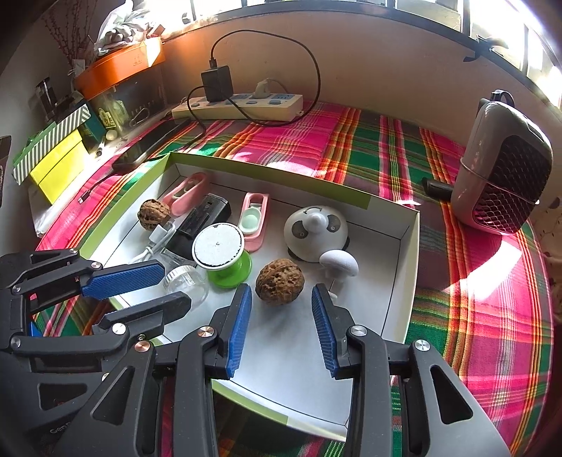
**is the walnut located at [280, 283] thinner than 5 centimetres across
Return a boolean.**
True

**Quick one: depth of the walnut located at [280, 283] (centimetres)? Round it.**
12

